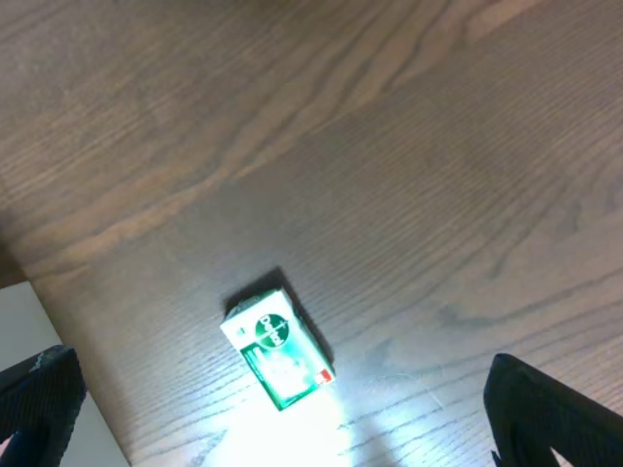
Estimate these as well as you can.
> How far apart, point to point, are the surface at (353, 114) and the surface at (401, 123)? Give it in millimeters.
40 mm
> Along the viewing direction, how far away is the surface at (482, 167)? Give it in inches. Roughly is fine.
14 in
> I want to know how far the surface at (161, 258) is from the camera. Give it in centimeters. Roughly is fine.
34 cm
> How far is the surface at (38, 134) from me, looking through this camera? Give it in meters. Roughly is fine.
0.33 m
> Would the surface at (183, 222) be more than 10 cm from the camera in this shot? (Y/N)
Y
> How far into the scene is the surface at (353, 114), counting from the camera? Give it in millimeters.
346 mm
